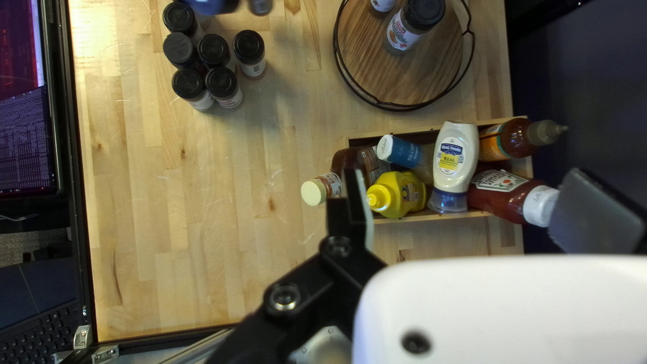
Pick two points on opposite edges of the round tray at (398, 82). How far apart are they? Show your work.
True size ≈ 25.1 cm
Edge pixels: (335, 55), (472, 55)
Size in pixels = 472 - 335 = 137 px
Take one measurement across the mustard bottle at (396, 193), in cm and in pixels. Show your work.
True size ≈ 7.1 cm
Edge pixels: (388, 172), (404, 215)
Size in pixels = sqrt((404 - 388)^2 + (215 - 172)^2) = 46 px
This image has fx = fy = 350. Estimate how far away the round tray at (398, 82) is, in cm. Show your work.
Depth = focal length * true size / size in pixels = 350 * 25.1 / 137 = 64.1 cm
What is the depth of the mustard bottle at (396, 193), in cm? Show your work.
Depth = focal length * true size / size in pixels = 350 * 7.1 / 46 = 54.0 cm
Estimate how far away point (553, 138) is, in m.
0.437
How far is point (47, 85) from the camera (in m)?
0.566
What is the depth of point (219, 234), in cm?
60.9
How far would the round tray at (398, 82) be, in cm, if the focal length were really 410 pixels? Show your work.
Depth = focal length * true size / size in pixels = 410 * 25.1 / 137 = 75.1 cm
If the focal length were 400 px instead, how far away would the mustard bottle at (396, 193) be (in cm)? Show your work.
Depth = focal length * true size / size in pixels = 400 * 7.1 / 46 = 61.7 cm
